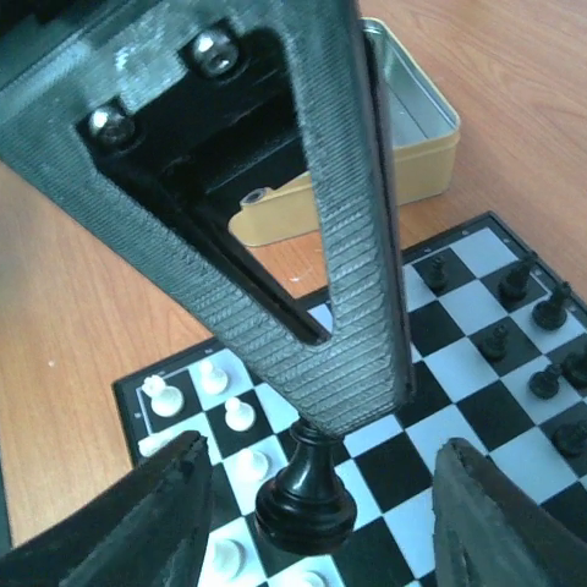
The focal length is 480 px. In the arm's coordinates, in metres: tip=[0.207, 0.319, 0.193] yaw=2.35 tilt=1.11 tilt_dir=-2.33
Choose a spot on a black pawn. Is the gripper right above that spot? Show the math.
Black pawn: pixel (306, 510)
Where the gripper would land: (328, 454)
Offset right in the picture ≈ -0.001 m
Offset up in the picture ≈ -0.016 m
Picture right, in the arm's axes = (cos(yaw), sin(yaw)) = (cos(2.35), sin(2.35)) = (-0.703, 0.711)
Picture up, in the arm's axes = (-sin(yaw), cos(yaw)) = (-0.711, -0.703)
Move = offset right × picture right + offset up × picture up = -0.001 × (-0.703, 0.711) + (-0.016) × (-0.711, -0.703) = (0.012, 0.011) m
Goal = tip + move = (0.207, 0.319) + (0.012, 0.011) = (0.219, 0.330) m
Distance to move = √(0.012² + 0.011²) = 0.016 m
Lined up (within 0.02 m)? 0.016 < 0.02, so yes
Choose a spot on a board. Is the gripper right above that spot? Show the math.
Board: pixel (475, 400)
Where the gripper would land: (328, 454)
Offset right in the picture ≈ 0.070 m
Offset up in the picture ≈ 0.078 m
Picture right, in the arm's axes = (cos(yaw), sin(yaw)) = (cos(2.35), sin(2.35)) = (-0.703, 0.711)
Picture up, in the arm's axes = (-sin(yaw), cos(yaw)) = (-0.711, -0.703)
Move = offset right × picture right + offset up × picture up = 0.070 × (-0.703, 0.711) + 0.078 × (-0.711, -0.703) = (-0.105, -0.005) m
Goal = tip + move = (0.207, 0.319) + (-0.105, -0.005) = (0.102, 0.314) m
Distance to move = √((-0.105)² + (-0.005)²) = 0.105 m
Lined up (within 0.02 m)? 0.105 ≥ 0.02, so no
